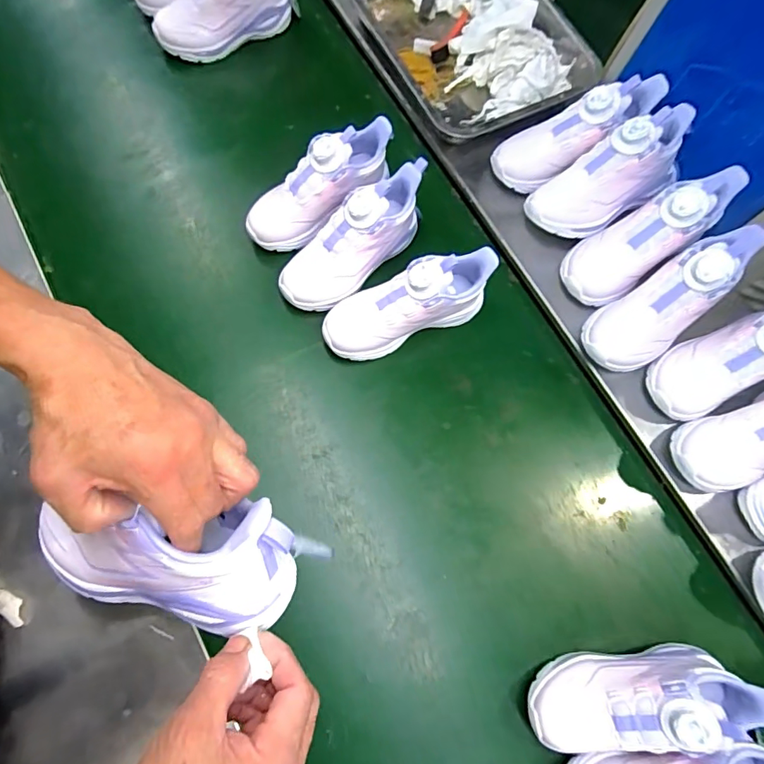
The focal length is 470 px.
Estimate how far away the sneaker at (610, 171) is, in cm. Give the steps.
Edge pixels: (540, 228), (695, 108)
True size across the line of sight ≈ 24.4 cm
Size in pixels = √((695 - 540)² + (228 - 108)²) = 196 px
Distance = focal length · true size / size in pixels = 470 · 24.4 / 196 = 58.5 cm
